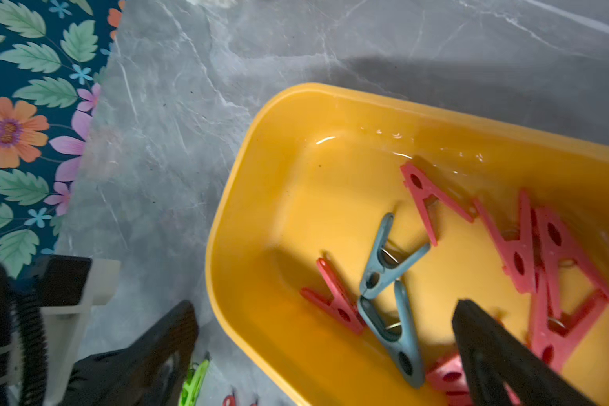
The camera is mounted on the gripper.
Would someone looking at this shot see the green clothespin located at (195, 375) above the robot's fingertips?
no

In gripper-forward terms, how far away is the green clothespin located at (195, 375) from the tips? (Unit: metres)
0.076 metres

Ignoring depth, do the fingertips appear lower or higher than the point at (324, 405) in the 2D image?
higher

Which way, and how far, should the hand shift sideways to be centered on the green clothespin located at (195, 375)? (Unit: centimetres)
11.7 centimetres to the left

